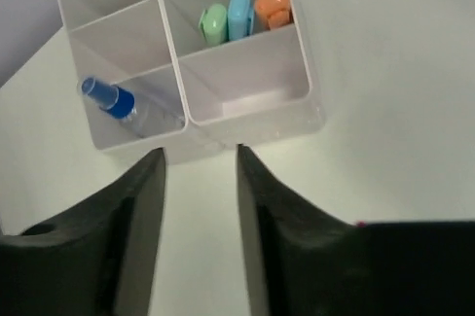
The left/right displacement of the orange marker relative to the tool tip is 4.3 centimetres to the right.
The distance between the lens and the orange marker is 24.9 centimetres.
